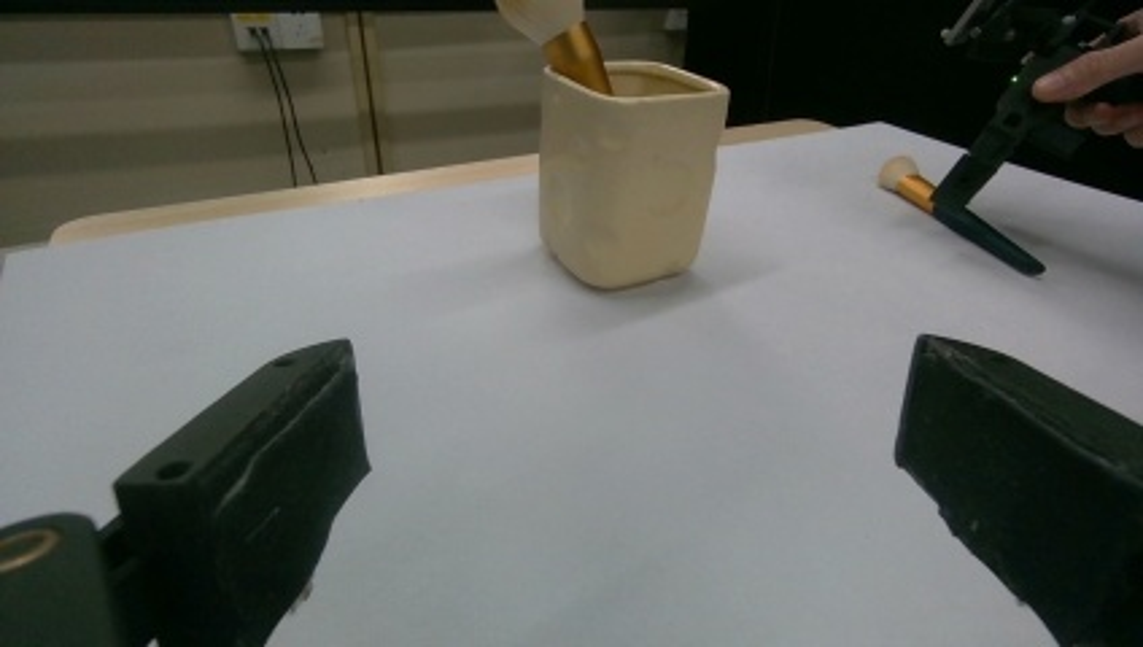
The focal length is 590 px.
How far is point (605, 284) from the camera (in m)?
0.329
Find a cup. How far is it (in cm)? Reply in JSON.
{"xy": [626, 173], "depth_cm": 29.2}
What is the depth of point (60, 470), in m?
0.214
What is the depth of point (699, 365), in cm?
28.6
